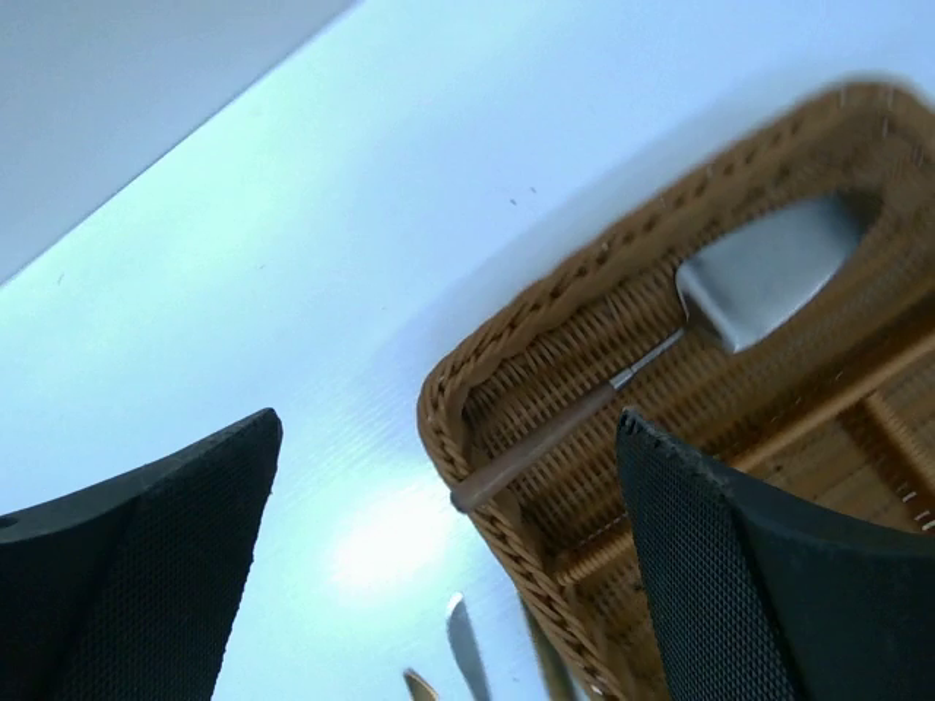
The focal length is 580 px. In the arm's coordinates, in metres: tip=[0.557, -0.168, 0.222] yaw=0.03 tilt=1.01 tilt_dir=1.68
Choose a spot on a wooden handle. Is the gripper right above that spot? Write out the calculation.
Wooden handle: pixel (507, 466)
Going straight down, the gripper lands at: (497, 422)
Error right in the image ≈ 0.008 m
Error up in the image ≈ -0.021 m
Image right, in the arm's axes = (cos(yaw), sin(yaw)) = (cos(0.03), sin(0.03)) = (1.000, 0.030)
Image up, in the arm's axes = (-sin(yaw), cos(yaw)) = (-0.030, 1.000)
Move = error right × image right + error up × image up = 0.008 × (1.000, 0.030) + (-0.021) × (-0.030, 1.000) = (0.009, -0.021) m
New position = tip + move = (0.557, -0.168) + (0.009, -0.021) = (0.566, -0.189) m
Distance to move = √(0.009² + (-0.021)²) = 0.023 m
Lined up (within 0.02 m)? 0.023 ≥ 0.02, so no
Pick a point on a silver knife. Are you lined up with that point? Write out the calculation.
Silver knife: pixel (462, 641)
Going straight down, the gripper lands at: (497, 422)
Error right in the image ≈ -0.022 m
Error up in the image ≈ -0.130 m
Image right, in the arm's axes = (cos(yaw), sin(yaw)) = (cos(0.03), sin(0.03)) = (1.000, 0.030)
Image up, in the arm's axes = (-sin(yaw), cos(yaw)) = (-0.030, 1.000)
Move = error right × image right + error up × image up = -0.022 × (1.000, 0.030) + (-0.130) × (-0.030, 1.000) = (-0.018, -0.131) m
New position = tip + move = (0.557, -0.168) + (-0.018, -0.131) = (0.539, -0.299) m
Distance to move = √((-0.018)² + (-0.131)²) = 0.132 m
Lined up (within 0.02 m)? 0.132 ≥ 0.02, so no
